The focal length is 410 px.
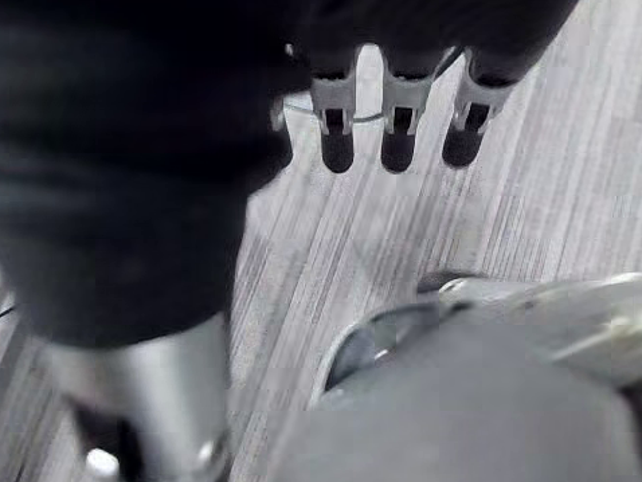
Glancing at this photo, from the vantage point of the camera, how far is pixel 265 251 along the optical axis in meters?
0.64

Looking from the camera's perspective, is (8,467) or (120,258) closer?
(120,258)

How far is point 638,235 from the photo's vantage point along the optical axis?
477mm

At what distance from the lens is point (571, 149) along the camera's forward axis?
52.3cm

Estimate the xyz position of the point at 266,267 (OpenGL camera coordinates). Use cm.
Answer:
(-8.3, -4.0, -63.6)

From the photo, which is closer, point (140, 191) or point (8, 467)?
point (140, 191)

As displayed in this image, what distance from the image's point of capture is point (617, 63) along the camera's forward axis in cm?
52.5

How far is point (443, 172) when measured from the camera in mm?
576

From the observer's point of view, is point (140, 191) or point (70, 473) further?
point (70, 473)

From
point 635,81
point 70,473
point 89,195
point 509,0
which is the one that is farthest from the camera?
point 70,473

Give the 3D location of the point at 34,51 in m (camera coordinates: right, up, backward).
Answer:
(-0.050, 0.033, -0.073)

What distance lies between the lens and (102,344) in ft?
0.36

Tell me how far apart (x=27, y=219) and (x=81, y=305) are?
0.082 feet

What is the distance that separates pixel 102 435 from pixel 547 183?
0.56 meters

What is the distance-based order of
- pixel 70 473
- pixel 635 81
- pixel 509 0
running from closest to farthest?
1. pixel 509 0
2. pixel 635 81
3. pixel 70 473

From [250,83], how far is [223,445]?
123 millimetres

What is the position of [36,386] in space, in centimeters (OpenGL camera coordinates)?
(-48.4, -24.7, -72.6)

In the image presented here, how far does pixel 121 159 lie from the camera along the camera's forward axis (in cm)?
8.8

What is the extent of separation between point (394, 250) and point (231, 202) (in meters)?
0.50

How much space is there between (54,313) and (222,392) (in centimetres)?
5.0

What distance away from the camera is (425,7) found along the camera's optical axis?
6.9 cm

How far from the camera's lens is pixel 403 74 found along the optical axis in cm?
10.2

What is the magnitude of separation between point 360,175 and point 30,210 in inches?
21.75
